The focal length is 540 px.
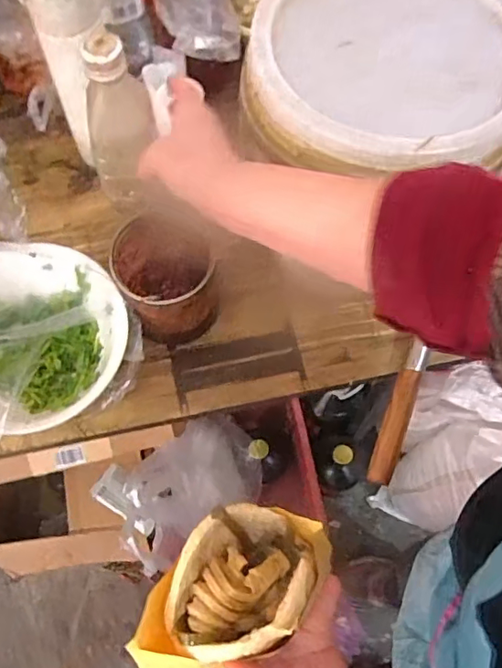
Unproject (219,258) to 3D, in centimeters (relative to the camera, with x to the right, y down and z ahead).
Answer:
(-3.7, -8.0, 64.9)

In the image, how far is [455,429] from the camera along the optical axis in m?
0.978

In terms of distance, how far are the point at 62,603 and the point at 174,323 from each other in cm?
84.5

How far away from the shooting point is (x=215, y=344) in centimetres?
59.9

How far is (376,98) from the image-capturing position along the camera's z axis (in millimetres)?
460

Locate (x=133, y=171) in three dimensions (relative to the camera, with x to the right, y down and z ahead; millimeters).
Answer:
(-110, -144, 536)

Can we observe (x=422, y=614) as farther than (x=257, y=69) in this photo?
Yes

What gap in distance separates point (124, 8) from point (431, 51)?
337 mm

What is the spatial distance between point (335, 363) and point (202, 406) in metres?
0.148

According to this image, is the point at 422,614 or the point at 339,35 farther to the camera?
the point at 422,614

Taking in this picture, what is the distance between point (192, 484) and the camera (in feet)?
2.791

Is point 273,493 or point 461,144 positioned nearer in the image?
point 461,144

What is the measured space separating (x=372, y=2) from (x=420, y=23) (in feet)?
0.138

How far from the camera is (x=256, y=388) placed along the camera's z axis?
1.854 ft

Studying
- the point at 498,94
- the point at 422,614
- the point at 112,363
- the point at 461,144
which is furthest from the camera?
the point at 422,614

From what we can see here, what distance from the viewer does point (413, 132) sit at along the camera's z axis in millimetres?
437

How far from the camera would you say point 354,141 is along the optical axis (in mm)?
420

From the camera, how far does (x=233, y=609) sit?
0.852 feet

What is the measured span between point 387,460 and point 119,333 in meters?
0.290

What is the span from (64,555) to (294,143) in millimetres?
931

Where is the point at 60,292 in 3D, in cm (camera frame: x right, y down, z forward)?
(-20.0, -3.8, 58.2)

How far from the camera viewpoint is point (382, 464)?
0.526 m

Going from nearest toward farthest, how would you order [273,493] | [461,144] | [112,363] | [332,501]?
[461,144], [112,363], [273,493], [332,501]
